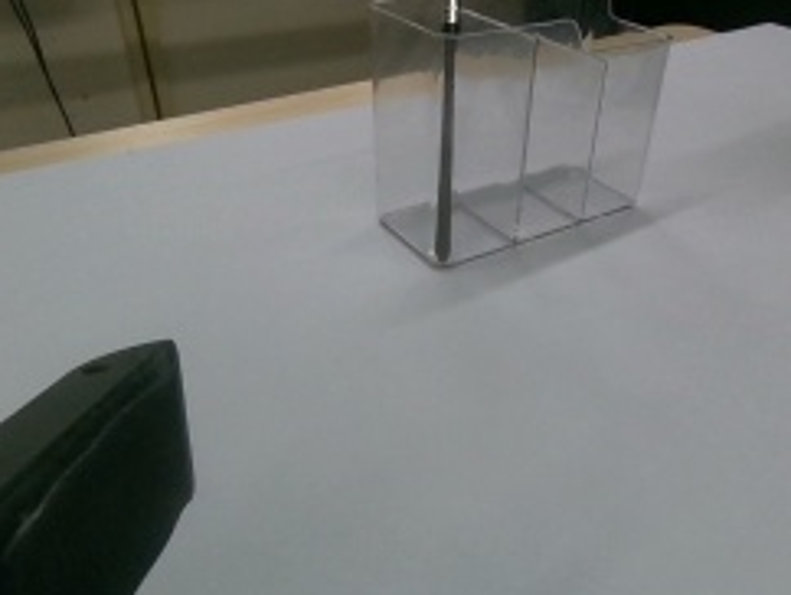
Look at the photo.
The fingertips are 3.8 inches off the tabletop.
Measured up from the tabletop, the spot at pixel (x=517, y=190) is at 1.2 inches.
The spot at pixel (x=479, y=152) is 2.1 inches above the tabletop.
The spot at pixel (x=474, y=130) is 2.5 inches above the tabletop.
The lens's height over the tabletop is 6.7 inches.
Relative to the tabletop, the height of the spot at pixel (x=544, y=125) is 2.3 inches.
